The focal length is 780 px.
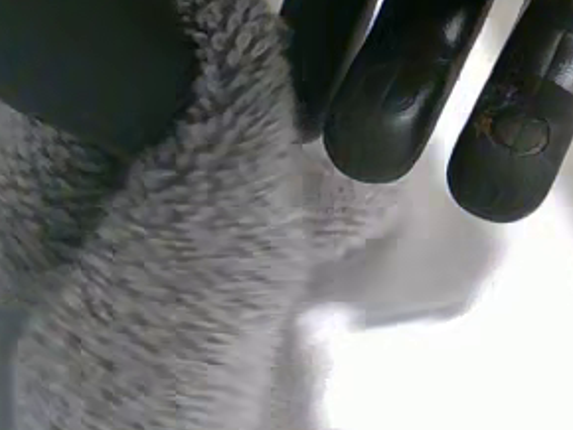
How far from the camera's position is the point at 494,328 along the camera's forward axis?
52.3 centimetres

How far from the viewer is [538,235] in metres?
0.602

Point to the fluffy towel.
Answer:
(155, 365)

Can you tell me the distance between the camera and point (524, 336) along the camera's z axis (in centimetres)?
54.2

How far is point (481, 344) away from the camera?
19.93 inches

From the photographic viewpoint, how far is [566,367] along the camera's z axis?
0.564 m

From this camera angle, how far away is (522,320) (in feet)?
1.798

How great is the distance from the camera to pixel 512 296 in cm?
55.3
